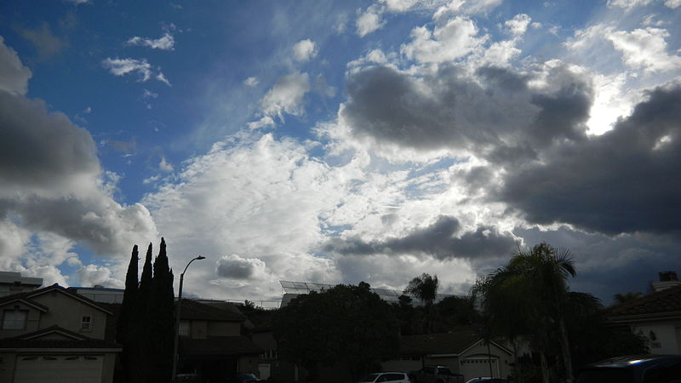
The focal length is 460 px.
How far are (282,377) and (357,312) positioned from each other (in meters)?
19.1

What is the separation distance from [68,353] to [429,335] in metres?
38.1

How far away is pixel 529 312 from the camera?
774 inches

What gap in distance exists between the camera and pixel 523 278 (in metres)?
20.2

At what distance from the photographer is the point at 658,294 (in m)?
17.3

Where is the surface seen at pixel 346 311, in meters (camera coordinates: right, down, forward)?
(0.59, 11.05, 42.53)

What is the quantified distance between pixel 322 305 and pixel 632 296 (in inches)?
1871

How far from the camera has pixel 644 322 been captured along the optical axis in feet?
53.3

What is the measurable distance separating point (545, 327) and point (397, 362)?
33745 mm

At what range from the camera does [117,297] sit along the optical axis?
225 feet

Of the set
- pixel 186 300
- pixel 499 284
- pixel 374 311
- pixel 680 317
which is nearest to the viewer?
pixel 680 317

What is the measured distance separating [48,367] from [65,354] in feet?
3.86

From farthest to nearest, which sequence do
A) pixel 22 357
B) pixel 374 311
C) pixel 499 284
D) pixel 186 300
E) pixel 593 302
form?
1. pixel 186 300
2. pixel 374 311
3. pixel 22 357
4. pixel 499 284
5. pixel 593 302

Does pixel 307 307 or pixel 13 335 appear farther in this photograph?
pixel 307 307

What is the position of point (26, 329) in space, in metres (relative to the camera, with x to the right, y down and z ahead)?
(-22.68, 10.00, 33.53)

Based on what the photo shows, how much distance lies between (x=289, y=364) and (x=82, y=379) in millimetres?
26883

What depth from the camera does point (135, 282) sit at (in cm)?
4172

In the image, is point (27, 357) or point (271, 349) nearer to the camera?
point (27, 357)

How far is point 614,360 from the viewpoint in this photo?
9250 millimetres

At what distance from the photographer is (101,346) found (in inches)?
1302

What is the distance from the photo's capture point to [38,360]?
3078 centimetres

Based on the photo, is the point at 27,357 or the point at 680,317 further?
the point at 27,357

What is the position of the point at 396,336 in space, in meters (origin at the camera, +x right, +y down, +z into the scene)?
(5.24, 13.63, 43.56)
